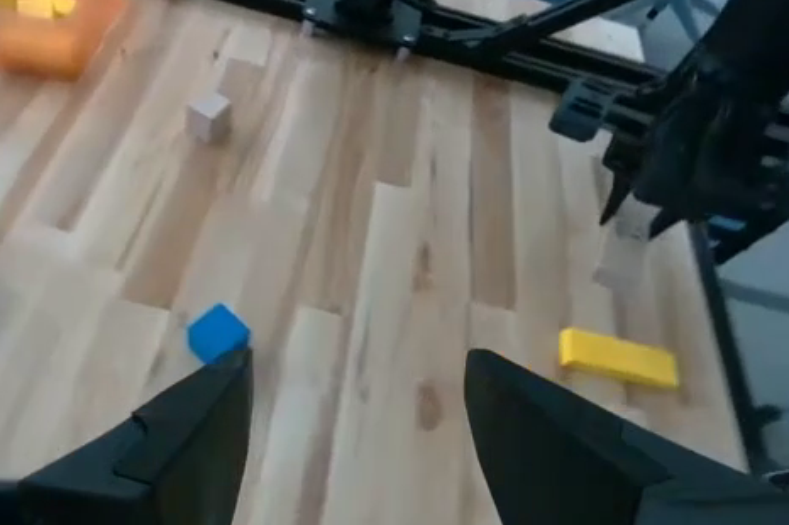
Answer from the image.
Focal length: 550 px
Q: What forward distance along the tool axis separates the fingertips from the yellow block at (603, 354)? I need it in mm. Answer in a sentence.
A: The forward offset of the yellow block at (603, 354) from the gripper's fingertips along the approach axis is 287 millimeters.
Q: Is the yellow block at (603, 354) left or right of the robot hand? Answer in a sentence.
A: Aligning the TCP with the yellow block at (603, 354) requires a shift to the right.
Q: How would you describe where the small wood cube at (210, 109) is, relative to the fingers, on all three gripper axes? I need it in mm. Answer in a sentence.
A: In the end effector's own frame, reaching the small wood cube at (210, 109) takes a move of 103 millimeters to the left, 34 millimeters up and 392 millimeters forward.
Q: Is it a move to the right to line the TCP up with the blue cube at (219, 334)? Return a boolean.
A: false
